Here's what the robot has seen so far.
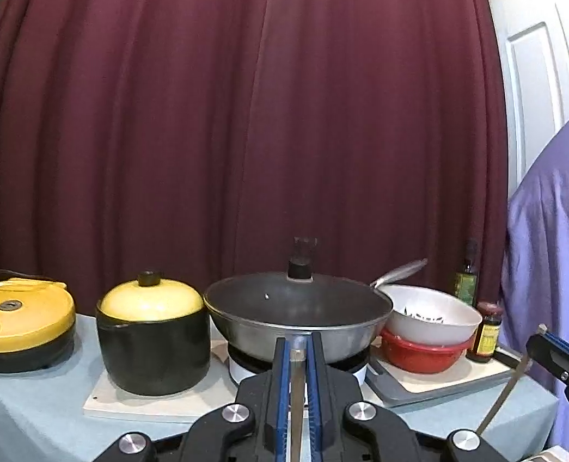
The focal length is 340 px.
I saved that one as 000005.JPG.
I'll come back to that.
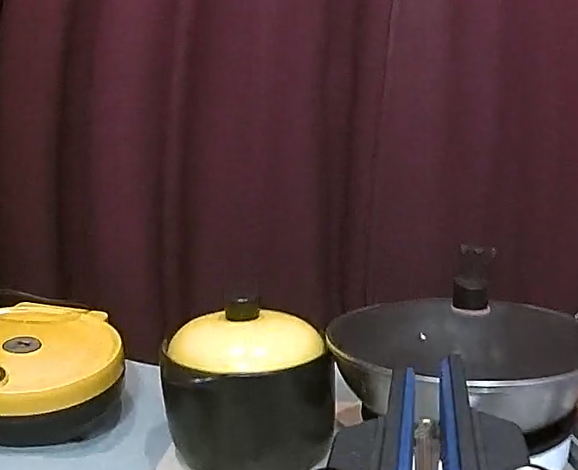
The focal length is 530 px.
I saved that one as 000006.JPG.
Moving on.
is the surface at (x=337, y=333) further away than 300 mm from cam yes
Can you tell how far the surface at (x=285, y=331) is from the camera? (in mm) 605 mm
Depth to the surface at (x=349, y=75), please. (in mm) 924 mm
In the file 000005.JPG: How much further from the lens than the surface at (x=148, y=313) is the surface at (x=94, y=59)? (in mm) 268 mm
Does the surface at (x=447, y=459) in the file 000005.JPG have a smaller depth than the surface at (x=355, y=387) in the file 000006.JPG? yes
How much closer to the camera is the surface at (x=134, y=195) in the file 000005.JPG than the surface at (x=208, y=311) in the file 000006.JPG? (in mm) 143 mm
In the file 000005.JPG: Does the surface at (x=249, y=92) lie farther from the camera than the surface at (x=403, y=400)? yes
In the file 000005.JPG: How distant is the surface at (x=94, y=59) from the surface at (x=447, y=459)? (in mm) 1061 mm
